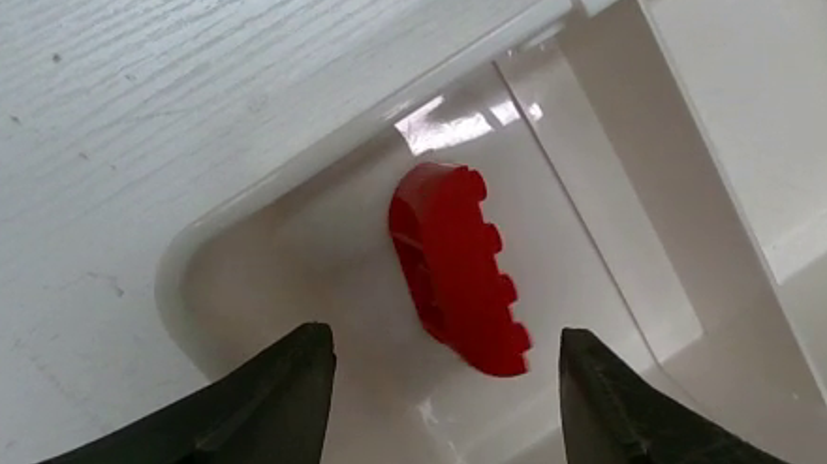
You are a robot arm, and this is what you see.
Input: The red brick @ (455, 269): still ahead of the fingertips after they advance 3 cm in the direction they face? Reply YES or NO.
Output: YES
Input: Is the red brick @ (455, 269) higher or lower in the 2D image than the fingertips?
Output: higher
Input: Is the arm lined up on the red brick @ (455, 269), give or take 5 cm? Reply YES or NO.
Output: YES
